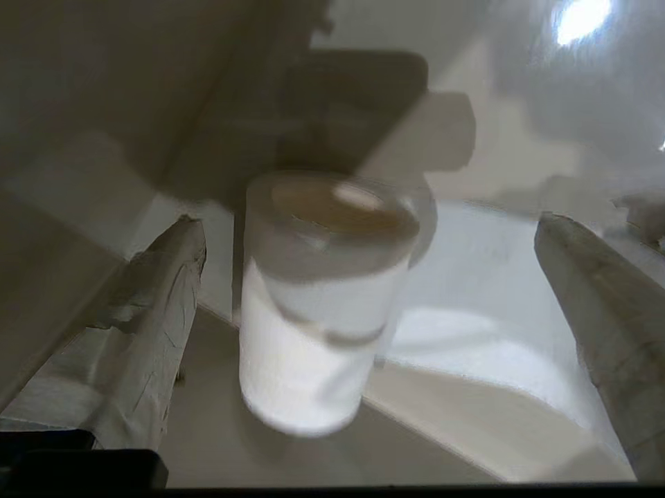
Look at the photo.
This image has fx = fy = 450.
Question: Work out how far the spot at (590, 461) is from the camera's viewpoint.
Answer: 0.268 m

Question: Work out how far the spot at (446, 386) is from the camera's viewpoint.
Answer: 0.245 m

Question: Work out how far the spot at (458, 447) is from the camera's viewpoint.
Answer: 0.273 m

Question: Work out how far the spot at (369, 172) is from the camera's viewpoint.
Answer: 0.179 m

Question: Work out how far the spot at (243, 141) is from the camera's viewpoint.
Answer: 0.180 m

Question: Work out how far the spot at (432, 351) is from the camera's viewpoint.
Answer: 0.231 m

